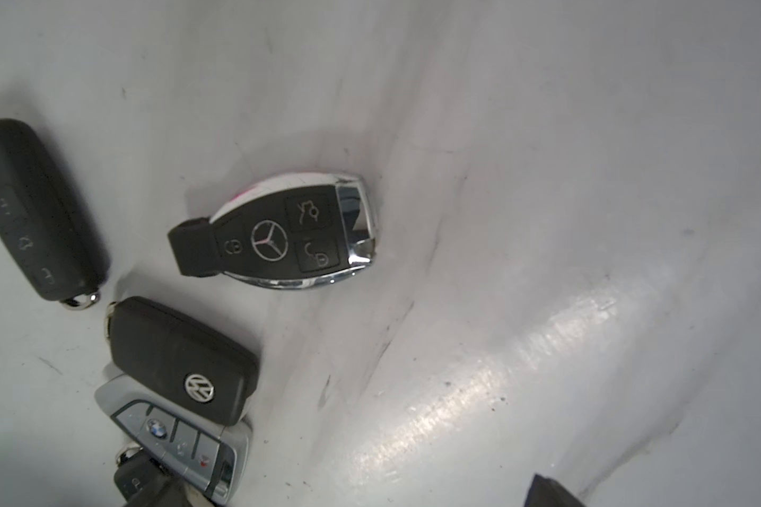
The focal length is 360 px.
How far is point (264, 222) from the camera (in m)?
0.114
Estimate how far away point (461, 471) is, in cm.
14.6
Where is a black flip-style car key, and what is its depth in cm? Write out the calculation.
Location: (169, 351)
Edge pixels: (107, 321), (250, 395)
Size in pixels = sqrt((250 - 107)^2 + (395 - 321)^2) = 161 px
True size ≈ 6.5 cm
Depth = focal length * true size / size in pixels = 360 * 6.5 / 161 = 14.5 cm
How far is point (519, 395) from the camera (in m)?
0.130
